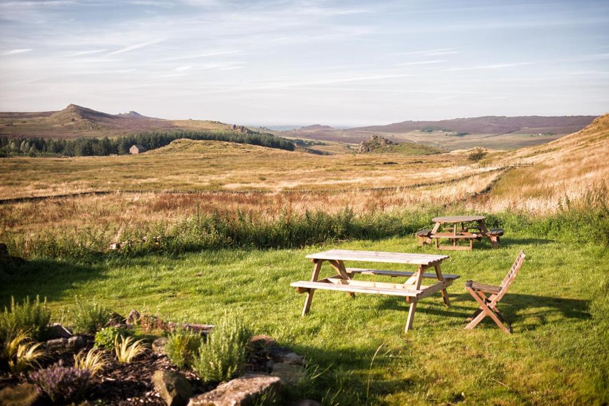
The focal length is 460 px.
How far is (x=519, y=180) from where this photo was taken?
34380 millimetres

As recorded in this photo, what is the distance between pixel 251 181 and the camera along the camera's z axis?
58.6m

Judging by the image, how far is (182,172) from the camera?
7793cm

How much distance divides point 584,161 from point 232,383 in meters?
36.6

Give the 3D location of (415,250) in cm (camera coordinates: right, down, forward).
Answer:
(319, 137, 1332)

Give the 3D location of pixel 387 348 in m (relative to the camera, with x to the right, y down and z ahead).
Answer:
(1.12, 1.97, 6.28)

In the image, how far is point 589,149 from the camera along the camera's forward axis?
45682 millimetres

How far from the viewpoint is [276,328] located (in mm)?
7065

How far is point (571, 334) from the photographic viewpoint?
6576 millimetres

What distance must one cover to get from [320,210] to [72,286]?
8.18m

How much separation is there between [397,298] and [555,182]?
21.2 meters

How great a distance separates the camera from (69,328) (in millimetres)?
6340

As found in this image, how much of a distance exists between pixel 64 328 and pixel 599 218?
13.7 m

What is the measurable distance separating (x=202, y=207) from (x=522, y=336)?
16.0 meters

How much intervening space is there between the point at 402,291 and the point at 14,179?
2102 inches

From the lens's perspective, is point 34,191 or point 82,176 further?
point 82,176

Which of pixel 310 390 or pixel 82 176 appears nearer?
pixel 310 390

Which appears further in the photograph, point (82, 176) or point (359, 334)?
point (82, 176)

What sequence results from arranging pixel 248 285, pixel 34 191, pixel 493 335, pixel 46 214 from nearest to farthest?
pixel 493 335, pixel 248 285, pixel 46 214, pixel 34 191

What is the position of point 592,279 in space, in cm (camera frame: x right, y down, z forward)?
(586, 157, 937)

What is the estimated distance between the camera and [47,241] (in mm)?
12770

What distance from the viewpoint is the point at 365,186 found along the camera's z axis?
47.1 metres

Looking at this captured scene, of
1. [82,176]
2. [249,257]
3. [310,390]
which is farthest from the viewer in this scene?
[82,176]
